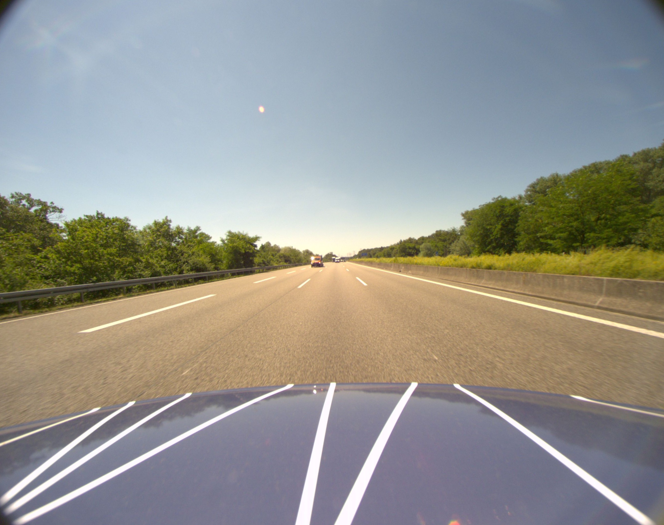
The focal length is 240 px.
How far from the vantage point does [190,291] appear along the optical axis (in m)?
14.3

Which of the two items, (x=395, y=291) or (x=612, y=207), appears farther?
(x=612, y=207)

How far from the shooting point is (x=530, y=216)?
38.6 meters

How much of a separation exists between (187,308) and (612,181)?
153 feet

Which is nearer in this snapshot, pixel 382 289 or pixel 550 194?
pixel 382 289

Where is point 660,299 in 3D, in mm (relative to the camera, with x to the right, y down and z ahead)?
(7155, 817, 5199)

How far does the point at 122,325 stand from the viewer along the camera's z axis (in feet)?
22.1

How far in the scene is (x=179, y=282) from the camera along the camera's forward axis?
18.5 meters

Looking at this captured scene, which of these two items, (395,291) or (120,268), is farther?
(120,268)

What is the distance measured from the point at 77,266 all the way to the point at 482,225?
55564 mm

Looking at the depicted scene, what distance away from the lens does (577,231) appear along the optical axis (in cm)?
3105

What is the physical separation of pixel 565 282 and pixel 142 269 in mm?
21345

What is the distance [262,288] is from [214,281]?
8275 mm

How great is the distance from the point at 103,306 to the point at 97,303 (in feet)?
4.20

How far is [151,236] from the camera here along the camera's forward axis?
996 inches

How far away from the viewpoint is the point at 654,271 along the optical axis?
5645 millimetres

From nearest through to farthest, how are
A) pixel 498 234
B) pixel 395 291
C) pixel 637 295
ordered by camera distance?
1. pixel 637 295
2. pixel 395 291
3. pixel 498 234

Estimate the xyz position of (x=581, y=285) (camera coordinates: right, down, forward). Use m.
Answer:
(7.15, 0.67, 6.84)

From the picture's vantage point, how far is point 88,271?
1321 cm

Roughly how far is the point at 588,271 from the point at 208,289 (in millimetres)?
17461

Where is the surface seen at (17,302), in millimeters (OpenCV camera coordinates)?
(-10328, 1324, 7965)

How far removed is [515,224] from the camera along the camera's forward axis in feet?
140

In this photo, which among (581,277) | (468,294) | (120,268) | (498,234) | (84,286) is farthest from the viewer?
(498,234)
